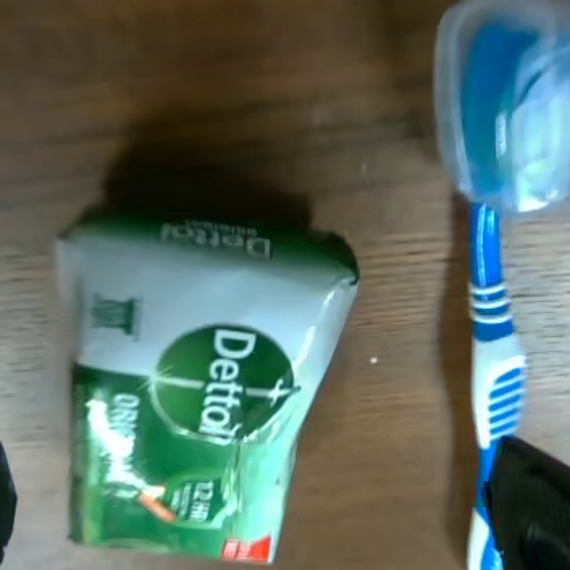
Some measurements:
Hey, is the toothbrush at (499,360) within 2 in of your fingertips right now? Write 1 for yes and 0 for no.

0

